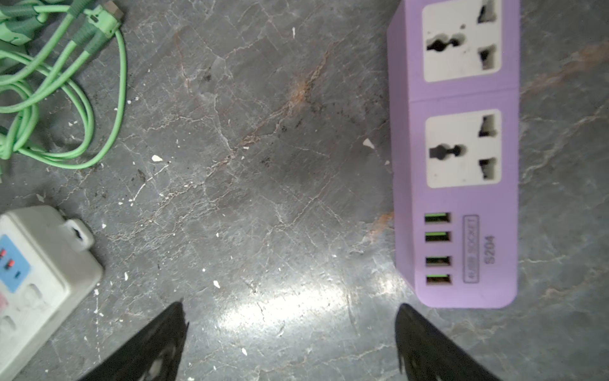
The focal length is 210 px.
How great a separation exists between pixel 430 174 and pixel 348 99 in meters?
0.07

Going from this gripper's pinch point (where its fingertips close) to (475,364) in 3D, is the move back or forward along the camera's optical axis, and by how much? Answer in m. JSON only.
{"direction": "back", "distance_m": 0.034}

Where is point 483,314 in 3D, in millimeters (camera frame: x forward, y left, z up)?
(140, -127, -76)

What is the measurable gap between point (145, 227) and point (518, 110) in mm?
250

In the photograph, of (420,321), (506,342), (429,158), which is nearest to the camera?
(420,321)

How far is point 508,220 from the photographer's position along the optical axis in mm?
105

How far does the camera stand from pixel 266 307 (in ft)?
0.54

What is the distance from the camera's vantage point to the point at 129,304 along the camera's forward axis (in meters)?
0.19

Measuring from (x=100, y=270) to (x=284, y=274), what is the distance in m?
0.17

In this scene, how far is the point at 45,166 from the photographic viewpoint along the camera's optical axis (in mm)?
188

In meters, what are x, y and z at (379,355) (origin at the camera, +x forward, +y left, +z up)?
(0.155, -0.065, -0.112)

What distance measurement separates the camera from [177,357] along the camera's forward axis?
0.09m

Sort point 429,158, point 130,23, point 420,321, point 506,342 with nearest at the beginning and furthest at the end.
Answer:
point 420,321 → point 429,158 → point 506,342 → point 130,23

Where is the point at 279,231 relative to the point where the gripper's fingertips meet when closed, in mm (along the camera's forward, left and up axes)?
(64, 8, 22)

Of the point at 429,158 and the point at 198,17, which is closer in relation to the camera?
the point at 429,158

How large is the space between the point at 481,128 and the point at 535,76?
0.190ft

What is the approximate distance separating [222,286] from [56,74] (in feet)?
0.64

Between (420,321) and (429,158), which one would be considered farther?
(429,158)

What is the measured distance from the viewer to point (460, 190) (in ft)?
0.35

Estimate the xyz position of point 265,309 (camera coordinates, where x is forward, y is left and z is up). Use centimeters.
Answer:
(16.6, 2.0, -8.7)

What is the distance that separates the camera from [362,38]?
0.14 metres

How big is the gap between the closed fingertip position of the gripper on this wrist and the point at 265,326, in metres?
0.09

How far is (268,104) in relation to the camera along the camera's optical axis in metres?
0.15

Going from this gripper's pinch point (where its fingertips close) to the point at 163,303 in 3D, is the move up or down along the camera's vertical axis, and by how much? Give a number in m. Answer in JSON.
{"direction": "down", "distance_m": 0.039}

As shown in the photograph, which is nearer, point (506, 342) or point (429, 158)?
point (429, 158)

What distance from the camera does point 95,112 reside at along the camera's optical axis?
0.570 feet

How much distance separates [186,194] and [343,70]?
143mm
